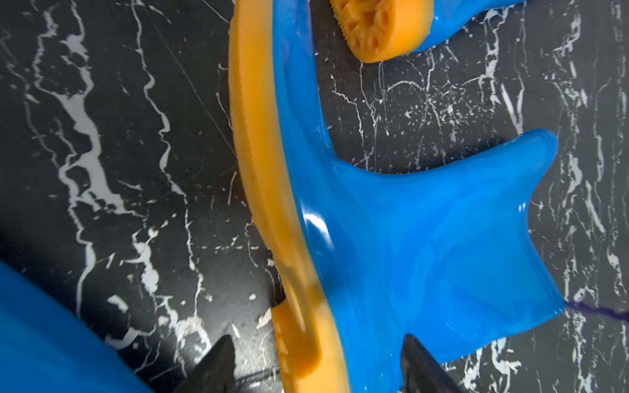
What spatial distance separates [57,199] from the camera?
136mm

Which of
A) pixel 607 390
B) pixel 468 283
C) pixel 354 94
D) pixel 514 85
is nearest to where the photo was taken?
pixel 354 94

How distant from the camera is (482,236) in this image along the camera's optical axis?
216 mm

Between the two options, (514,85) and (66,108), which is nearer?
(66,108)

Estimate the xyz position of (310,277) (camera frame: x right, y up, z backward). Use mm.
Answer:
(-2, -32, -107)

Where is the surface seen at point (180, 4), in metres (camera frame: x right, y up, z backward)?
(-0.077, 0.104, -0.153)

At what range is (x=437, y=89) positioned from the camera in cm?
21.7

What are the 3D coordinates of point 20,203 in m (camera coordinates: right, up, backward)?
(-0.148, -0.004, -0.131)

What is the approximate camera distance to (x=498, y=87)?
0.241 m

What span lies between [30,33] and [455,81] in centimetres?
28.0

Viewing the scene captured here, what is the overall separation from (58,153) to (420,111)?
237 millimetres

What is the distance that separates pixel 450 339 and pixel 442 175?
0.124 meters

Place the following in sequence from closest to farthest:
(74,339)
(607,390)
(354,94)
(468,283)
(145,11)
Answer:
(74,339)
(145,11)
(354,94)
(468,283)
(607,390)

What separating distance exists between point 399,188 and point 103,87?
18.6 centimetres

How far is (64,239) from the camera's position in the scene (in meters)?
0.137

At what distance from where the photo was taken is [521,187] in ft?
0.711

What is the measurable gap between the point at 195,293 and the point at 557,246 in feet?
1.200

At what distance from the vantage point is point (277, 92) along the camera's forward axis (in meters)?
0.093

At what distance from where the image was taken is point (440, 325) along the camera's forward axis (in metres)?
0.201

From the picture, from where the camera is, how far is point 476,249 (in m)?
0.218

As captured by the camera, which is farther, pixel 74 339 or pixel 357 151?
pixel 357 151

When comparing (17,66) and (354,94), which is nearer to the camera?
(17,66)

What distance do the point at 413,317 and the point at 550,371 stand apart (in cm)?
23.5
